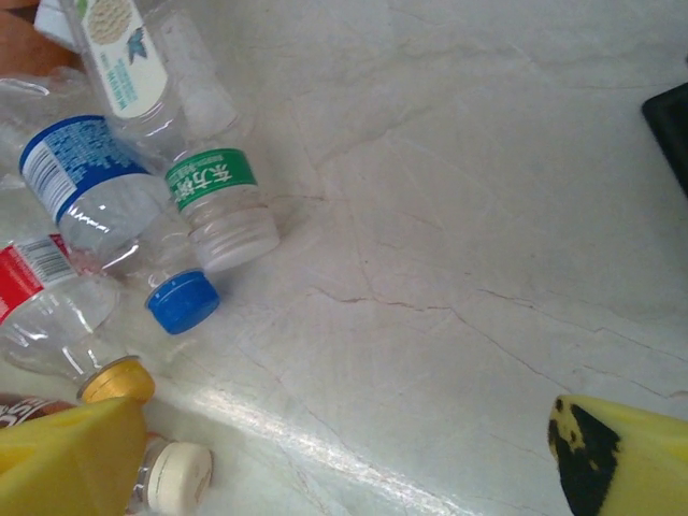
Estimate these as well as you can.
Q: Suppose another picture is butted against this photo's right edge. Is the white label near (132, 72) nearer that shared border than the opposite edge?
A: no
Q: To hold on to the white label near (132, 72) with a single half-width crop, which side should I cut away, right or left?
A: right
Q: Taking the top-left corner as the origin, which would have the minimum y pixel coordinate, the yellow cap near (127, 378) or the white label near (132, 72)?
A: the white label
